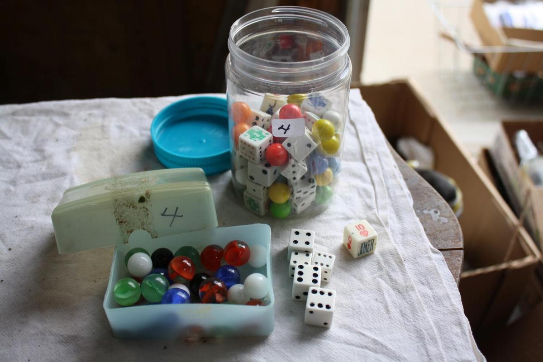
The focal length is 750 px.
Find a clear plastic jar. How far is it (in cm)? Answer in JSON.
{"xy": [284, 106], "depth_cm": 46.9}
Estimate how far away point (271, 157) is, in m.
0.465
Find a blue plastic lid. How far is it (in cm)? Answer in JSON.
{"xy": [193, 134], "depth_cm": 56.0}
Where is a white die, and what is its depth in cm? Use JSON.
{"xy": [320, 307], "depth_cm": 42.3}
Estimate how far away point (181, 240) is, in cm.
46.3
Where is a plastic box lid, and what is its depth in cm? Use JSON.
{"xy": [134, 209], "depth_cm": 44.5}
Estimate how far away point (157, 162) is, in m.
0.543
